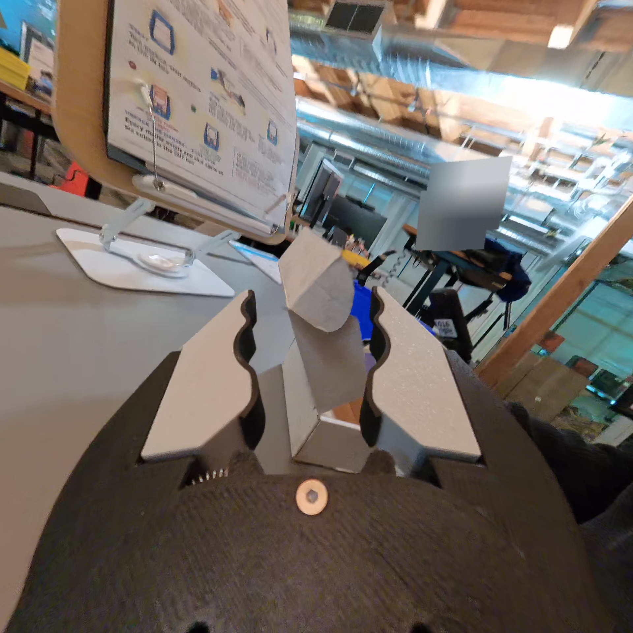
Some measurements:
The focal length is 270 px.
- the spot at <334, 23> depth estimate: 8.7 ft
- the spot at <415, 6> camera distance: 8.3 ft
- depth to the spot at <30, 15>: 13.4 ft
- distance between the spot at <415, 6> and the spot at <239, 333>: 13.0 ft
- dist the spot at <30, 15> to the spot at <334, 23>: 16.6 ft
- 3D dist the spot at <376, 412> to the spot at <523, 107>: 11.0 ft
